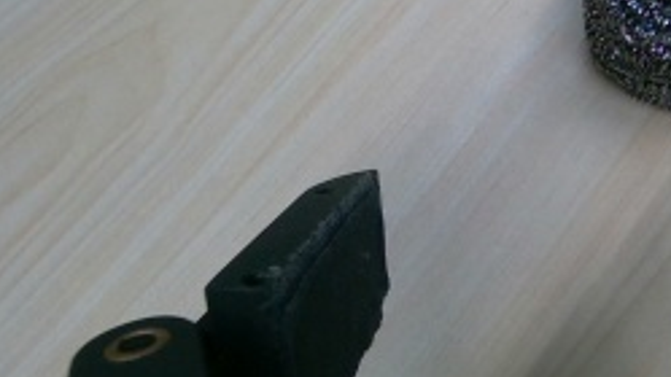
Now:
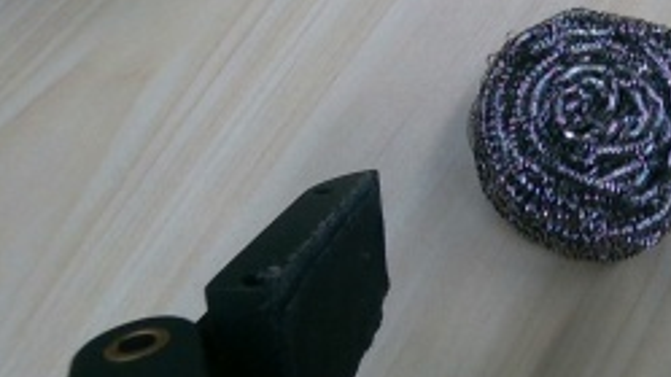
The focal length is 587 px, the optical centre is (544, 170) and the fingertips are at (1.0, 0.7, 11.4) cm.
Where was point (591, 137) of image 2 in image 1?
out of view
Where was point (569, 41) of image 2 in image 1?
out of view
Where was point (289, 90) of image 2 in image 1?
out of view
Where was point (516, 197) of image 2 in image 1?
[626, 20]
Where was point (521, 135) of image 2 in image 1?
out of view
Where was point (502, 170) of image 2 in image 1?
out of view
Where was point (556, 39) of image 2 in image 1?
out of view
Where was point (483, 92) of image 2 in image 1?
out of view
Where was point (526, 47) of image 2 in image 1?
out of view
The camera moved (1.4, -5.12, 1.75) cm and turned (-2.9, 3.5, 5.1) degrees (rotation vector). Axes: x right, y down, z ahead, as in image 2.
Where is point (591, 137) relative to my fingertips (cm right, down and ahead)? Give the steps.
Same point in image 1: out of view, so can't triangulate
Estimated depth ≈ 12.2 cm
Right of the camera = (x - centre x) · depth / focal length = (591 - 544) · 12.2 / 587 = 1.0 cm
Down from the camera = (y - centre y) · depth / focal length = (137 - 170) · 12.2 / 587 = -0.7 cm
Offset = (right, down, depth) - fingertips = (1.0, -0.7, 12.2) - (1.0, 0.7, 11.4) = (0.0, -1.4, 0.8) cm
Between the fingers? maybe
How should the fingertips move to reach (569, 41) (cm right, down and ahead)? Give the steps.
Same point in image 1: out of view, so can't triangulate
Estimated depth ≈ 13.2 cm
Right of the camera = (x - centre x) · depth / focal length = (569 - 544) · 13.2 / 587 = 0.6 cm
Down from the camera = (y - centre y) · depth / focal length = (41 - 170) · 13.2 / 587 = -2.9 cm
Offset = (right, down, depth) - fingertips = (0.6, -2.9, 13.2) - (1.0, 0.7, 11.4) = (-0.4, -3.6, 1.8) cm
Between the fingers? no
